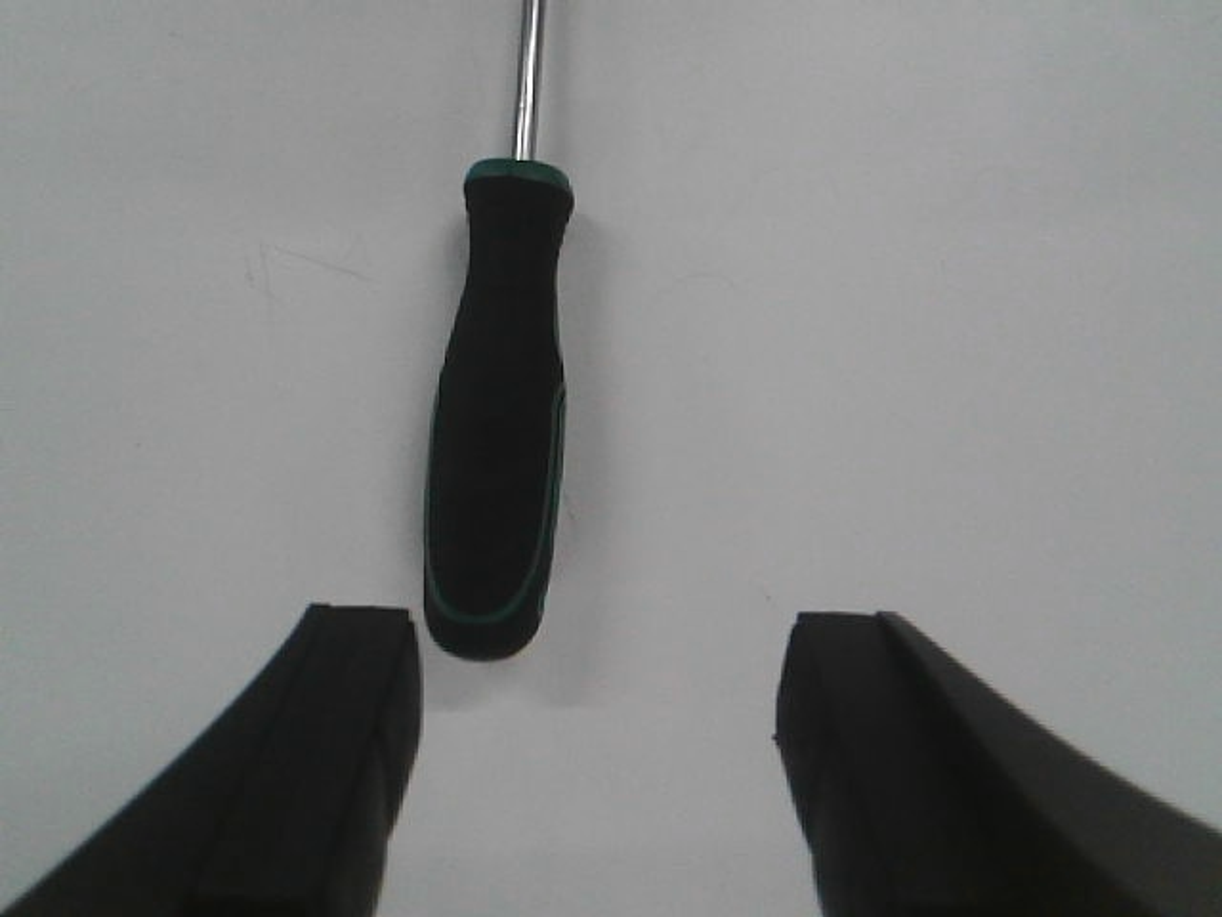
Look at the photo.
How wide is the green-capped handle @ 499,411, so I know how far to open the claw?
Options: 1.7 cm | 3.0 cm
3.0 cm
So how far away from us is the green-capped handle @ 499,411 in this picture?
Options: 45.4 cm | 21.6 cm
21.6 cm
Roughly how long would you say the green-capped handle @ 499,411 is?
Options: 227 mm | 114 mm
114 mm
